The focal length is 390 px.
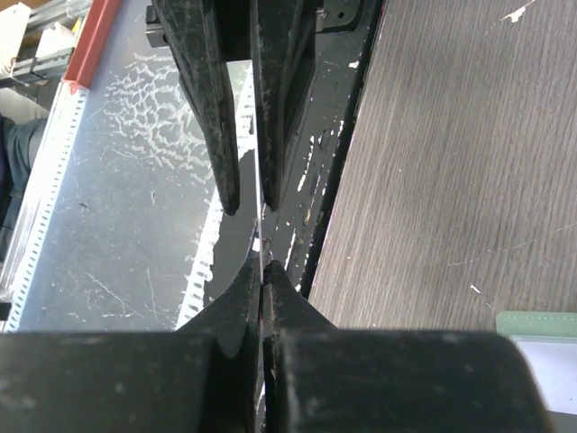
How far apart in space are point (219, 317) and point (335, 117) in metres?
0.277

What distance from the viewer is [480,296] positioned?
24.9 cm

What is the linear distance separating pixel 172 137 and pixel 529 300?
380mm

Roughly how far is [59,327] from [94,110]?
0.317m

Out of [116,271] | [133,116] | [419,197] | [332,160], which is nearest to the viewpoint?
[419,197]

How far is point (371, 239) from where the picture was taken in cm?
29.7

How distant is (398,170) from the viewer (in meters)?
0.298

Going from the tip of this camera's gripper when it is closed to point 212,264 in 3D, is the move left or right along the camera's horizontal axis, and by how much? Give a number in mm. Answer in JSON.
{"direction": "left", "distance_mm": 63}

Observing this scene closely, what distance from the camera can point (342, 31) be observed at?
1.154 ft

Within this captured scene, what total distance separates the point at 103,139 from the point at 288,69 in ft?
1.621

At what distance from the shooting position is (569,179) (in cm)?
23.8

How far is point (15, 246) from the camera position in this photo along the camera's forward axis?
0.625 m

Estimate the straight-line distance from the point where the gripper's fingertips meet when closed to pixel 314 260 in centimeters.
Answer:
17.5

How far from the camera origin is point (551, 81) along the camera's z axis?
0.255 metres

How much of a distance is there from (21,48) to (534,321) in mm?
954

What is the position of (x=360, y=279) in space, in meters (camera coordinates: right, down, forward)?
(0.053, 0.047, 0.295)

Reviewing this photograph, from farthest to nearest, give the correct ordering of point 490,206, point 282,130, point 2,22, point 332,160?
point 2,22, point 332,160, point 490,206, point 282,130

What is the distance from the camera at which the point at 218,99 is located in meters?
0.128

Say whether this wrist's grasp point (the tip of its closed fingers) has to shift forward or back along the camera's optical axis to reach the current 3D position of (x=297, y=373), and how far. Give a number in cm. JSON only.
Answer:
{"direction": "back", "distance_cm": 11.7}

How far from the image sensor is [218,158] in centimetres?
13.4

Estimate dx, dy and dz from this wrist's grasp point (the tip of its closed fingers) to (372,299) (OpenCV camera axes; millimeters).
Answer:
(72, 40, 138)

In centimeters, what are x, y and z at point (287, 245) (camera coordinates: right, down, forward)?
(-0.2, 2.5, 33.6)

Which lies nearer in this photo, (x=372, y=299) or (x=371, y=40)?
(x=372, y=299)

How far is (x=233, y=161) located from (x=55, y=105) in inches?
26.34

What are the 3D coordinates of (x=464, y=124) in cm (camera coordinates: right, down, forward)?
(12.3, -6.4, 27.8)

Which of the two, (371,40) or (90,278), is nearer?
(371,40)

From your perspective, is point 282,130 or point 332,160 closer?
point 282,130
